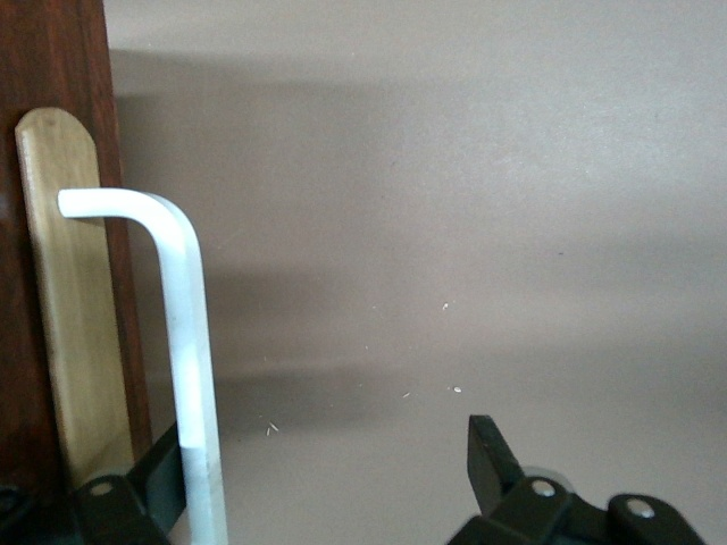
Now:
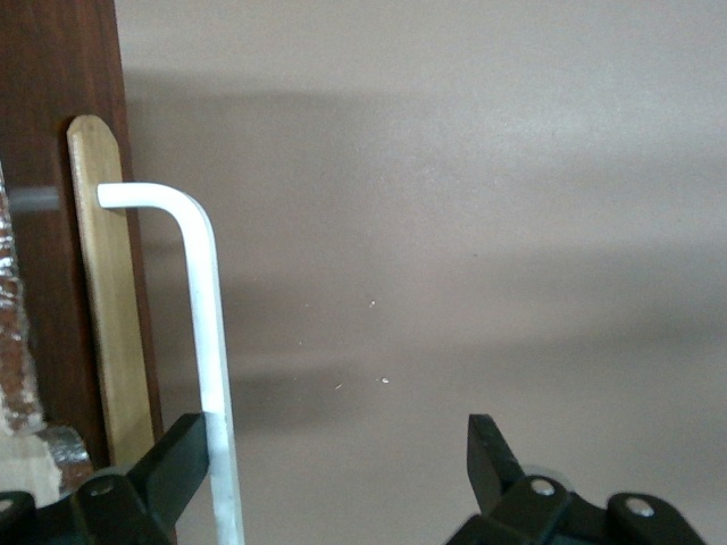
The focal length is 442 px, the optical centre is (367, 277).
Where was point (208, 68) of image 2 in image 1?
[271, 50]
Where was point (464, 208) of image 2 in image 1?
[549, 201]
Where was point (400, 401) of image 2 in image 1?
[473, 413]
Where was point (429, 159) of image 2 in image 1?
[512, 146]
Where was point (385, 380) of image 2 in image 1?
[458, 390]
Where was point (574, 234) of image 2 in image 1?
[677, 230]
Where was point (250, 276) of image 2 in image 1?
[313, 275]
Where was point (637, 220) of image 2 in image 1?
out of view
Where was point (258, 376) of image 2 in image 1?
[320, 382]
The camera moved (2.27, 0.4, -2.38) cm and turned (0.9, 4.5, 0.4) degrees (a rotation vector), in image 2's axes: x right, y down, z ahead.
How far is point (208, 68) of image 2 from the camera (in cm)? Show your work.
Match in image 1: (271, 50)
Lens distortion: small
With the camera's turn undone = (271, 50) rotated by (-0.9, -4.5, -0.4) degrees = (233, 55)
Disparity in x = 233 - 208 = 25 px
Pixels from centre = 233 - 367 = -134 px
Depth = (focal length * move right - pixels from centre * move ahead) / disparity = (442 * 2.27 - (-134) * (-2.38)) / 25 = (1003.34 - 318.92) / 25 = 684.42 / 25 = 27.4 cm
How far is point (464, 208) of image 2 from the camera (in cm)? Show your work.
Match in image 1: (549, 201)
Lens distortion: small
With the camera's turn undone = (549, 201) rotated by (-0.9, -4.5, -0.4) degrees = (509, 209)
Disparity in x = 509 - 464 = 45 px
Pixels from centre = 509 - 367 = 142 px
Depth = (focal length * move right - pixels from centre * move ahead) / disparity = (442 * 2.27 - 142 * (-2.38)) / 45 = (1003.34 - (-337.96)) / 45 = 1341.3 / 45 = 29.8 cm
